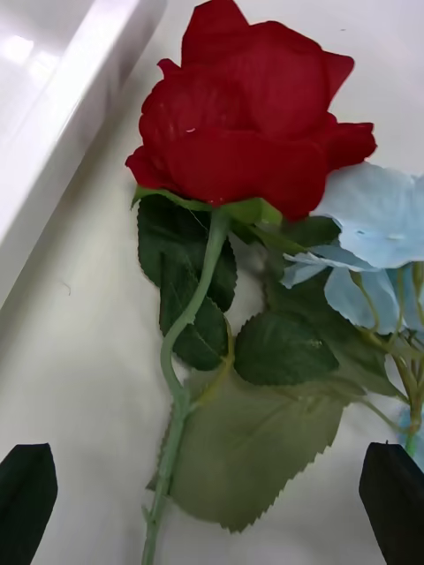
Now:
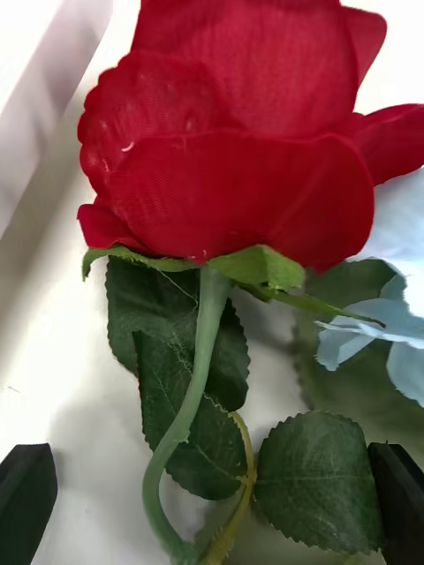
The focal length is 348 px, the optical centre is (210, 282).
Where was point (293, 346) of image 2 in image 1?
[263, 274]
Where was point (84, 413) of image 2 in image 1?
[115, 303]
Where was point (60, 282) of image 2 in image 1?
[105, 208]
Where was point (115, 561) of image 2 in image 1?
[129, 401]
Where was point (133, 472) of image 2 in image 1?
[146, 347]
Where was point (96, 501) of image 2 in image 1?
[120, 363]
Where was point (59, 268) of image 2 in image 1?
[105, 198]
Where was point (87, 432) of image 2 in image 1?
[117, 316]
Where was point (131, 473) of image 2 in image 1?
[144, 347]
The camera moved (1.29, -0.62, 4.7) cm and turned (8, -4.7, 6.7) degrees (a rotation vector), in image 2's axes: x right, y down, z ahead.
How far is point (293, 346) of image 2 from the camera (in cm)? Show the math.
Same point in image 1: (263, 274)
Lens distortion: small
Without the rotation = (263, 274) rotated by (-8, 4.7, -6.7) degrees = (295, 315)
Shift in y = 315 - 346 = -31 px
Pixels from centre = 315 - 282 = 33 px
Depth = (focal length × move down - pixels from centre × move ahead) / shift = (348 × (-0.62) - 33 × 4.7) / (-31) = (-215.76 - 155.1) / (-31) = -370.86 / (-31) = 12.0 cm
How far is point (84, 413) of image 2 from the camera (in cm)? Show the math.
Same point in image 1: (115, 303)
Lens distortion: small
Without the rotation = (115, 303) rotated by (-8, 4.7, -6.7) degrees = (149, 361)
Shift in x = 149 - 84 = 65 px
Pixels from centre = 149 - 210 = -61 px
Depth = (focal length × move right - pixels from centre × move ahead) / shift = (348 × 1.29 - (-61) × 4.7) / 65 = (448.92 - (-286.7)) / 65 = 735.62 / 65 = 11.3 cm
